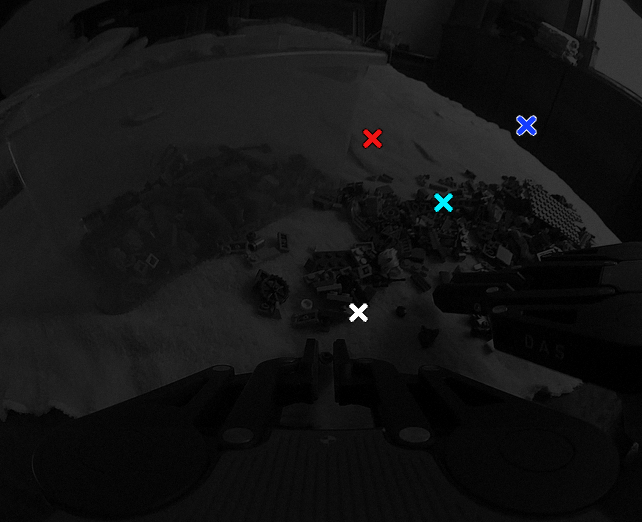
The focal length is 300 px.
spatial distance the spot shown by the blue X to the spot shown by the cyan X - 141.3 cm
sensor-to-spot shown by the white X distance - 19.9 cm
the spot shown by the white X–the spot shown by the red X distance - 30.1 cm
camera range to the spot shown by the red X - 39.7 cm
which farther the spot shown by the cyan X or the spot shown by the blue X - the spot shown by the blue X
